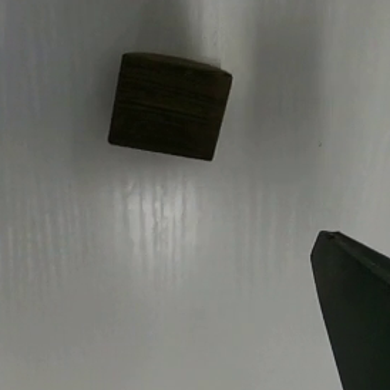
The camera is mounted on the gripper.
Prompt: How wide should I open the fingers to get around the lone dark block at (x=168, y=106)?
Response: The lone dark block at (x=168, y=106): about 3.5 cm.

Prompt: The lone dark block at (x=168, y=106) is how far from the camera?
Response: Approximately 17.7 cm.

